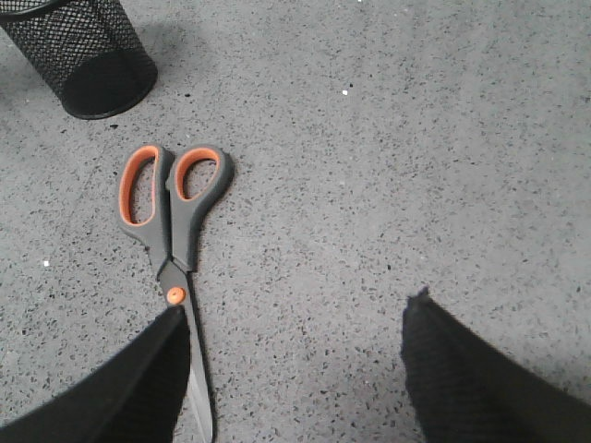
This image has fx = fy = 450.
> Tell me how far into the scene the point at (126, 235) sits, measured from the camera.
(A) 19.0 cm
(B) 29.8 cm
B
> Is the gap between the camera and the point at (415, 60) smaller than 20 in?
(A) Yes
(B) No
A
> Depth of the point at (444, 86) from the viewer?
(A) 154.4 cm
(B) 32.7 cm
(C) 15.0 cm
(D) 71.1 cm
B
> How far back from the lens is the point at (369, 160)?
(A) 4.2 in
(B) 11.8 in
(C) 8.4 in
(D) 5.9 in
B
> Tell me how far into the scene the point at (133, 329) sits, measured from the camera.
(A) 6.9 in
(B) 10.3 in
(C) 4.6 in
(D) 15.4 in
B
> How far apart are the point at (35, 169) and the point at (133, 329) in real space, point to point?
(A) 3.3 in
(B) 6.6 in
B
